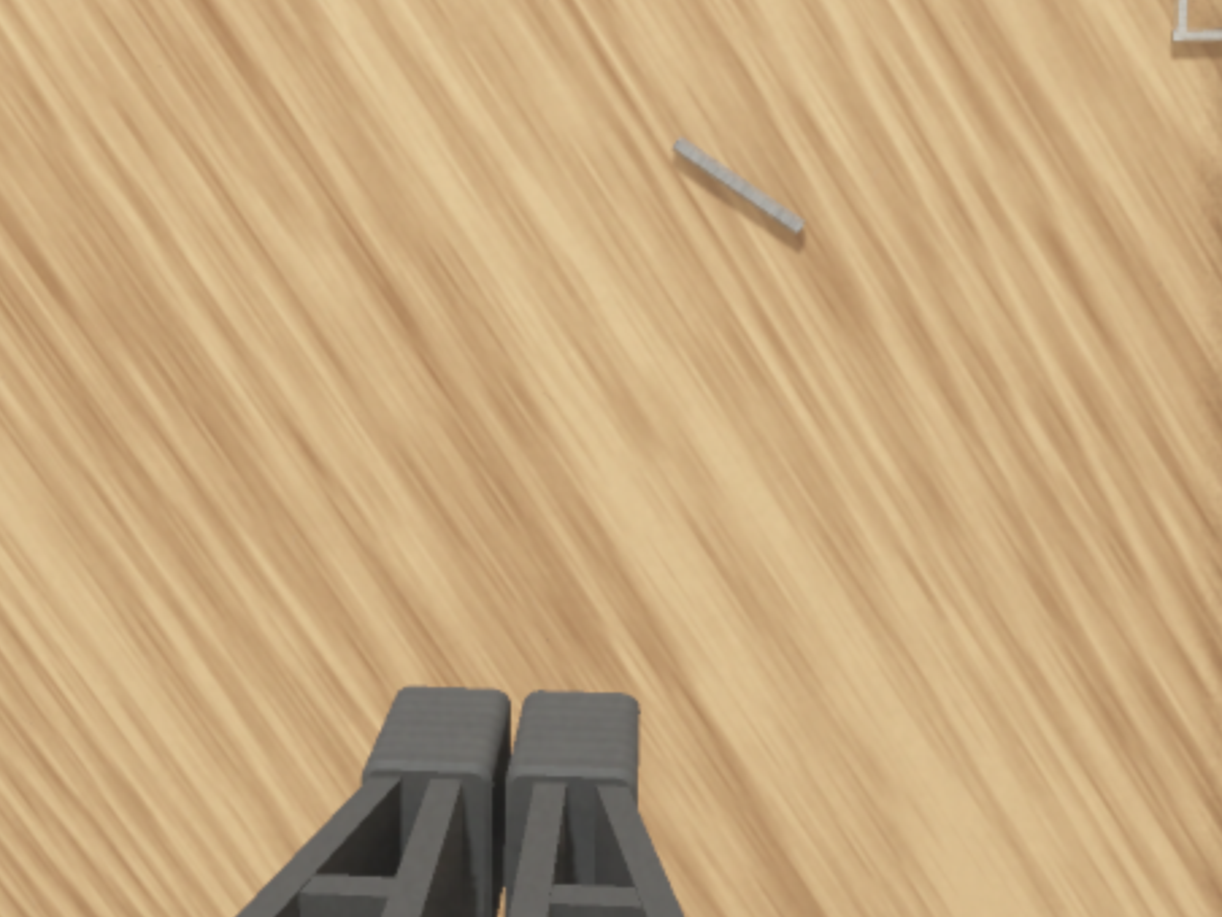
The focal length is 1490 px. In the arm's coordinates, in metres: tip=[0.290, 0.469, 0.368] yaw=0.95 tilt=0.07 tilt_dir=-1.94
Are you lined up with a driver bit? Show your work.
Driver bit: pixel (739, 185)
Spot straight below the gripper: (691, 286)
Error right in the image ≈ 0.012 m
Error up in the image ≈ 0.027 m
Image right, in the arm's axes = (cos(yaw), sin(yaw)) = (cos(0.95), sin(0.95)) = (0.582, 0.813)
Image up, in the arm's axes = (-sin(yaw), cos(yaw)) = (-0.813, 0.582)
Move = error right · image right + error up · image up = 0.012 · (0.582, 0.813) + 0.027 · (-0.813, 0.582) = (-0.015, 0.025) m
Target = tip + move = (0.290, 0.469) + (-0.015, 0.025) = (0.275, 0.494) m
Distance to move = √((-0.015)² + 0.025²) = 0.029 m
Lined up (within 0.02 m)? 0.029 ≥ 0.02, so no
